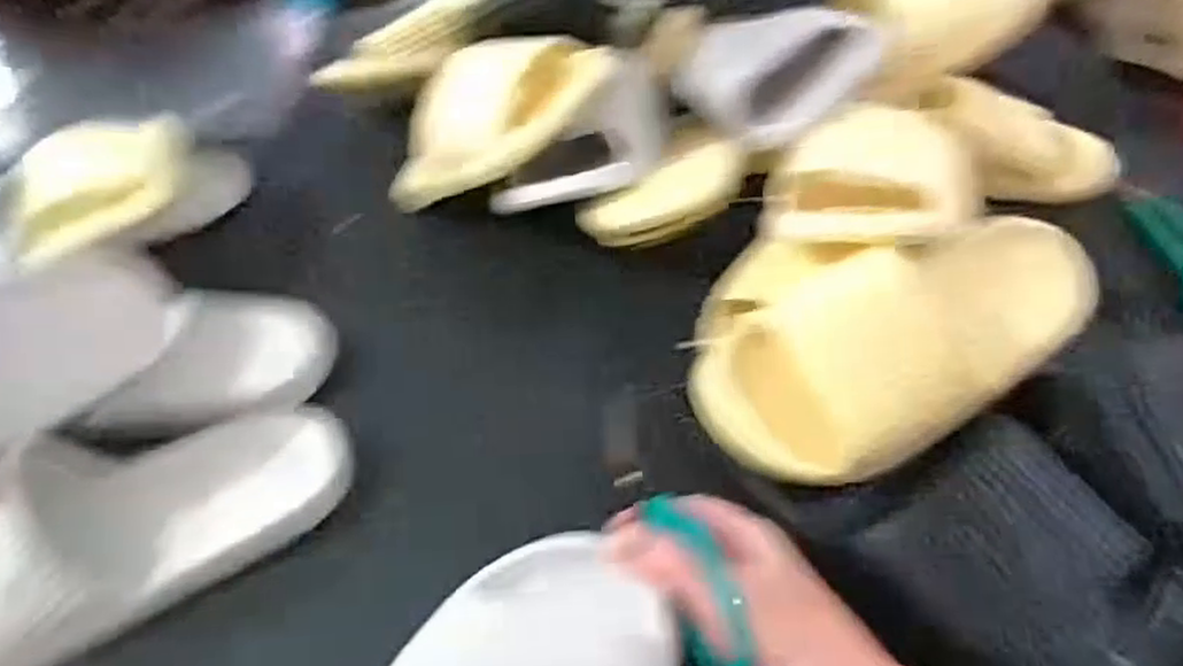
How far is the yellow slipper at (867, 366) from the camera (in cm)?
46.5
